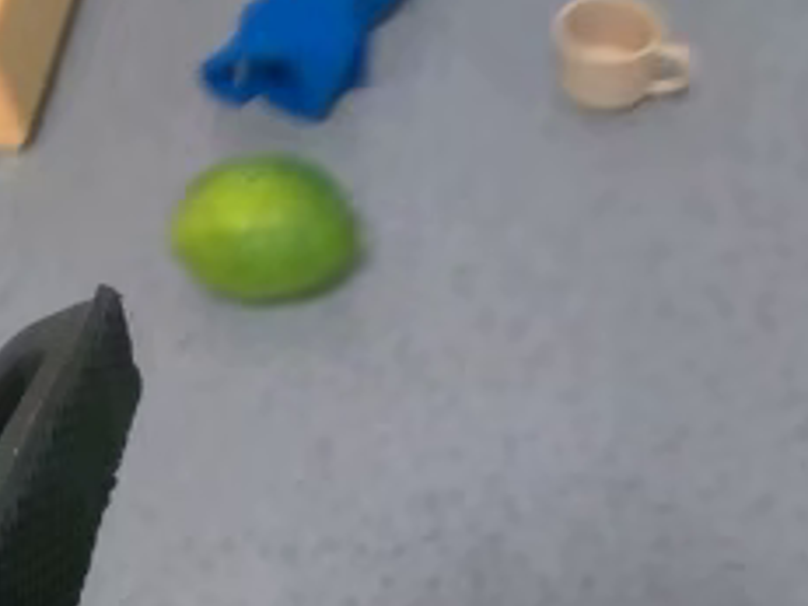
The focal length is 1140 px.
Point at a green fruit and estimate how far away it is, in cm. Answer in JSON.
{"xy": [267, 222], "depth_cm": 49.9}
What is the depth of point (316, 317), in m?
0.538
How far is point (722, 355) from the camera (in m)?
0.523
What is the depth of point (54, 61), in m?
0.638
